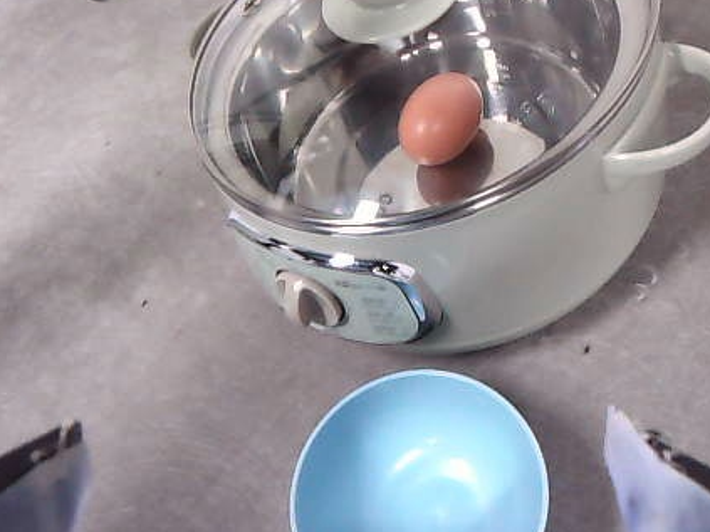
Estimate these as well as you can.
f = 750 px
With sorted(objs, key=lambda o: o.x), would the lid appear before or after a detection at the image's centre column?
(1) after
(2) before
1

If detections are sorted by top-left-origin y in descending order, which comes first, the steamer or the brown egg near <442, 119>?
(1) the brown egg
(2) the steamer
2

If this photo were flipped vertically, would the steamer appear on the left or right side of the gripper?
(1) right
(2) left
1

